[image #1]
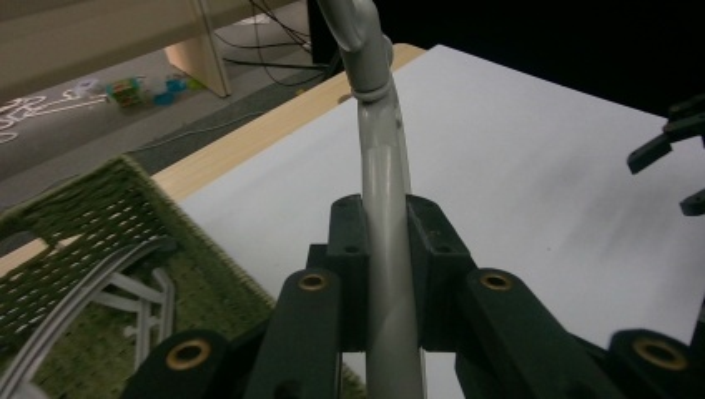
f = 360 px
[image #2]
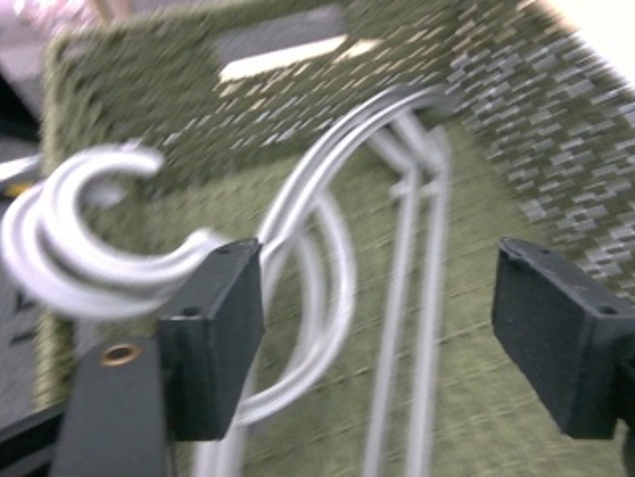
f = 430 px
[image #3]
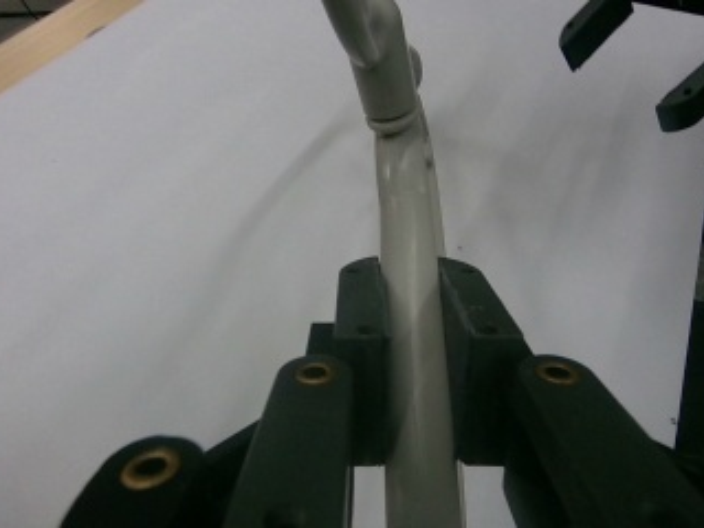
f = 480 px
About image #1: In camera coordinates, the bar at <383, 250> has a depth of 9.4 centimeters.
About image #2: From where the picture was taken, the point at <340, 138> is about 28.6 centimeters away.
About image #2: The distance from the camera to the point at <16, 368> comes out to 97.4 centimeters.
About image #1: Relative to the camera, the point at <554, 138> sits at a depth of 51.4 centimeters.
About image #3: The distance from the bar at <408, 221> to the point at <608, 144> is 29.5 centimeters.
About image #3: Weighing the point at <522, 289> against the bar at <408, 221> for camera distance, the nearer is the bar at <408, 221>.
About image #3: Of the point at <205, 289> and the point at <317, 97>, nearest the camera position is the point at <205, 289>.
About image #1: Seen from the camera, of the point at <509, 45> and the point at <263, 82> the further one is the point at <263, 82>.
